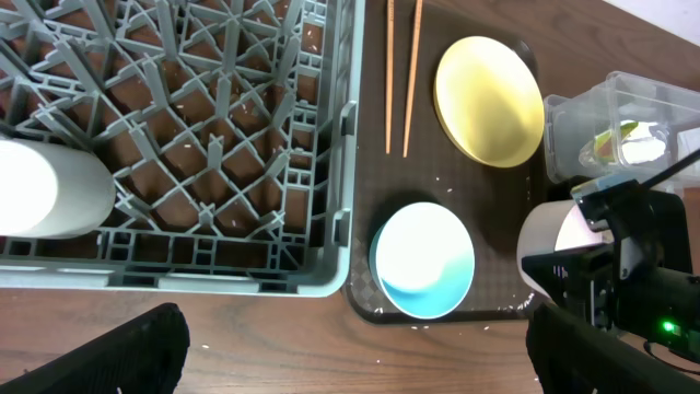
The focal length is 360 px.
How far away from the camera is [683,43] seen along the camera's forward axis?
2.363 feet

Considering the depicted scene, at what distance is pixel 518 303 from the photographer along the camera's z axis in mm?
465

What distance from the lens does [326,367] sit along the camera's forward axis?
0.366 m

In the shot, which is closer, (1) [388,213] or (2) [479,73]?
(1) [388,213]

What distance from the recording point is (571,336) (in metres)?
0.076

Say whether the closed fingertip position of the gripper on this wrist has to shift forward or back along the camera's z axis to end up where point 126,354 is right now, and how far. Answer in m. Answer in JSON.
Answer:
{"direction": "back", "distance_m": 0.019}

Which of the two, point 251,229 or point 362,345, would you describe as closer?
point 251,229

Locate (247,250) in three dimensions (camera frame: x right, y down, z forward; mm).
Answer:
(-101, 50, 341)

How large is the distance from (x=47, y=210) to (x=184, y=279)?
9.1 cm

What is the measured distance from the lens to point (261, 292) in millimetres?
255

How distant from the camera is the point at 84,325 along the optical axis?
0.970 ft

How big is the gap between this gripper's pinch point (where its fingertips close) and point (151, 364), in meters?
0.049

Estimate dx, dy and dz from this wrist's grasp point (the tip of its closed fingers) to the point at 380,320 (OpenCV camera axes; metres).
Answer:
(0.031, 0.101, 0.296)

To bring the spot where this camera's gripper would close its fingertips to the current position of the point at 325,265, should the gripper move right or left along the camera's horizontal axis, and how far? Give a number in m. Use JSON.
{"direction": "left", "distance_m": 0.023}

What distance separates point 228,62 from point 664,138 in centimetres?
73.4

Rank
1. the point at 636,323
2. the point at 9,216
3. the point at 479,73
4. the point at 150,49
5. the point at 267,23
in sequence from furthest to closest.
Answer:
1. the point at 479,73
2. the point at 267,23
3. the point at 150,49
4. the point at 636,323
5. the point at 9,216

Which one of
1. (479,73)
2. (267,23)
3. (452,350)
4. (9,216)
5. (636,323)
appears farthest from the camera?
(479,73)

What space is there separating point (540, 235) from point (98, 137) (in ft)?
1.394

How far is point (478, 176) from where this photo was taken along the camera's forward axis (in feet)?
1.545

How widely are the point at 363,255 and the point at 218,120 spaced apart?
8.12 inches

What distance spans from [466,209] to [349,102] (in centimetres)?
23.0

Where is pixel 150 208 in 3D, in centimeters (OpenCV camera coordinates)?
(-17.8, 1.0, 31.1)

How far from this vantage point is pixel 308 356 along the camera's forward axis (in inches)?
14.20

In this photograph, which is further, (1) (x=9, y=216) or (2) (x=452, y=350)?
(2) (x=452, y=350)

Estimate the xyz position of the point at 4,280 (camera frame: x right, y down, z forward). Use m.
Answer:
(-0.202, 0.048, 0.204)

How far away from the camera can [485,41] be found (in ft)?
1.598

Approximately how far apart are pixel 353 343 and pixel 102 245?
0.254 metres
